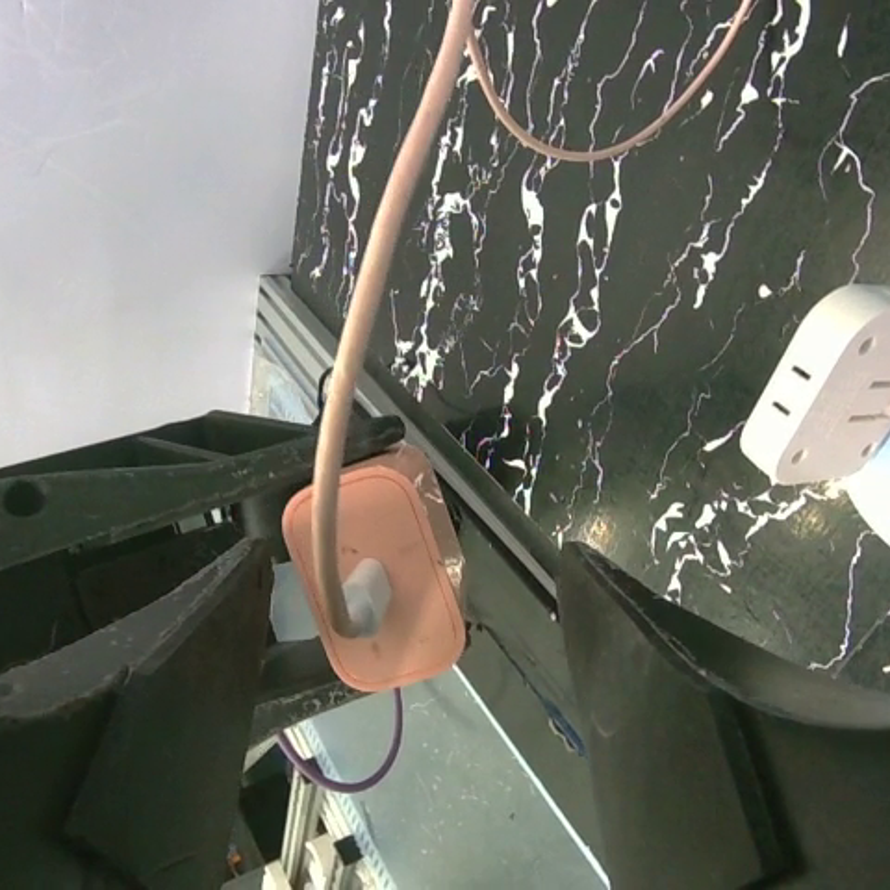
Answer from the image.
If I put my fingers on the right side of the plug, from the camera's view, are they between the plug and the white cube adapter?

Yes.

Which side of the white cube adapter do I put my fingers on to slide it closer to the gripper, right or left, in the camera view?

Right.

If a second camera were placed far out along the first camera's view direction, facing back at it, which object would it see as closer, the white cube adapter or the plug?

The white cube adapter.

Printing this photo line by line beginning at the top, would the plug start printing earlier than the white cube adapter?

No.

